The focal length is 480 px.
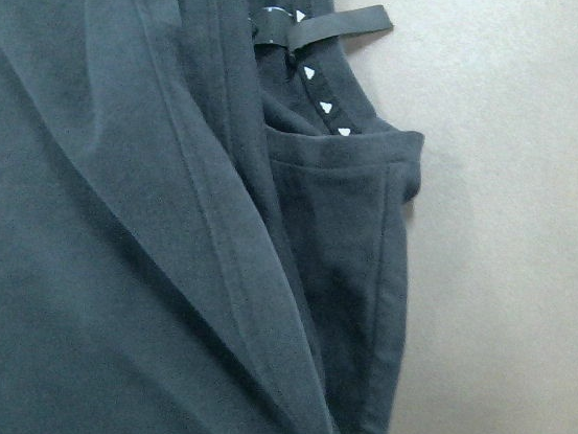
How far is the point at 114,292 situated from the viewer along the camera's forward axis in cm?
21.2

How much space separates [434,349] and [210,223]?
0.104 metres

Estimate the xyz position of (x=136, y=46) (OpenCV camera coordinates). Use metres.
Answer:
(-0.065, -0.073, 0.208)

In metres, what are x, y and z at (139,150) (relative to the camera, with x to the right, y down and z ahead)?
(-0.061, -0.027, 0.198)

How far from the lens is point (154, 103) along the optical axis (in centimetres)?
20.0

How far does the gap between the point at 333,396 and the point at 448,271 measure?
71 millimetres

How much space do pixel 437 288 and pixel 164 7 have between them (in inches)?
6.60

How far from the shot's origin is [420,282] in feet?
0.670

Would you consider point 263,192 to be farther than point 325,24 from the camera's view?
No

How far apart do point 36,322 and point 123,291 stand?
1.72 inches

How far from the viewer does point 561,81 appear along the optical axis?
22.2cm

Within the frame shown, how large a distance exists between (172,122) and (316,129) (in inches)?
2.60

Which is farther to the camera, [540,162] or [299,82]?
[299,82]

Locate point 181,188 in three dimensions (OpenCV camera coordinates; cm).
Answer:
(-4.2, -1.1, 18.9)

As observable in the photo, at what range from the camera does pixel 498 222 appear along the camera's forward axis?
207 mm

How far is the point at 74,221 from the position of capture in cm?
22.7

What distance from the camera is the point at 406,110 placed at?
231 mm

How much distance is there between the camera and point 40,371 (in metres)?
0.210

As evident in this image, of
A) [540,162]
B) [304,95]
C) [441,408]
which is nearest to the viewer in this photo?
[441,408]

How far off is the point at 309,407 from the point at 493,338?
3.24 inches

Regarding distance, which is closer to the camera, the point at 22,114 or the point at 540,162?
the point at 540,162

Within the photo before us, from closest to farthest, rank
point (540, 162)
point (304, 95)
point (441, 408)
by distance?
point (441, 408)
point (540, 162)
point (304, 95)

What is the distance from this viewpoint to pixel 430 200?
21.5 centimetres
